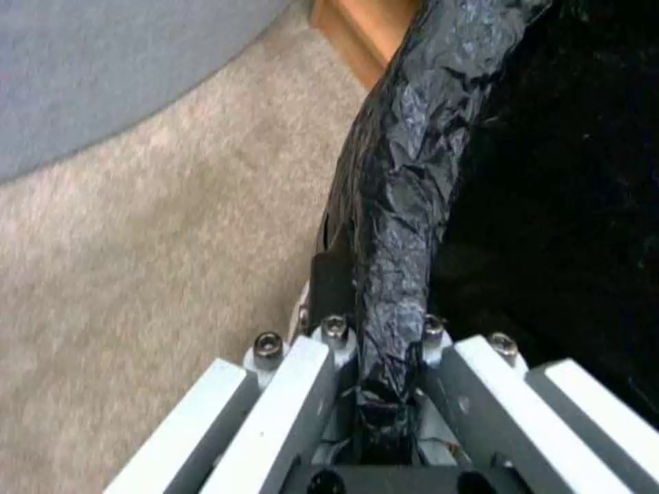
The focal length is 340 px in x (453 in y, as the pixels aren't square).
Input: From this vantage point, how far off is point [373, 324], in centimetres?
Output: 9.1 centimetres
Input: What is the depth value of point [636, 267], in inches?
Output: 7.5 inches
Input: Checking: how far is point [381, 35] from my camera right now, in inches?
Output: 23.6 inches
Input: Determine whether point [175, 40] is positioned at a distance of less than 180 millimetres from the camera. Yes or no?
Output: no
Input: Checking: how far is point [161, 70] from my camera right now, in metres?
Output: 0.379 metres
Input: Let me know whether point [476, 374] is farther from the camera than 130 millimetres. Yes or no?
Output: no
